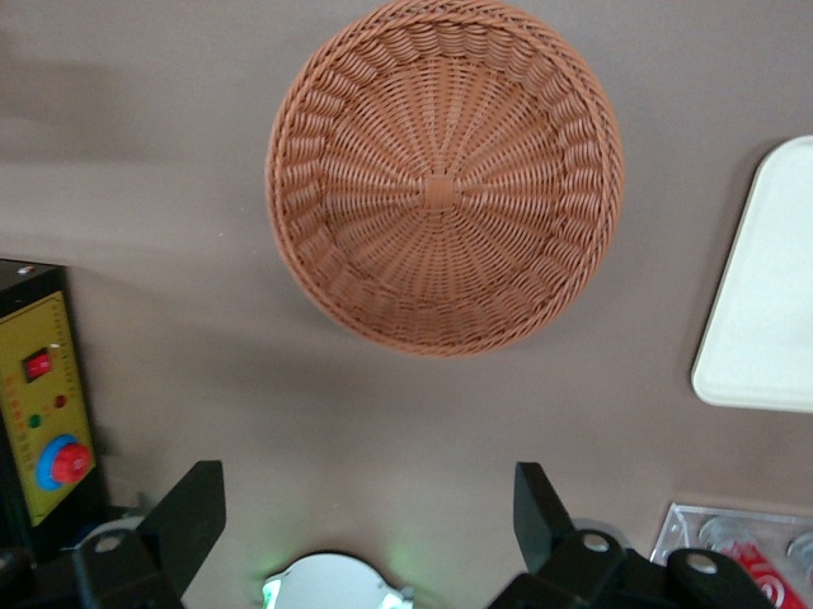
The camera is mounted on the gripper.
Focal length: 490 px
| remaining fingertip advance to the round reddish-brown woven wicker basket at x=445, y=178 | 30.0 cm. |
| side shift to align with the round reddish-brown woven wicker basket at x=445, y=178 | Right: 4.5 cm. |
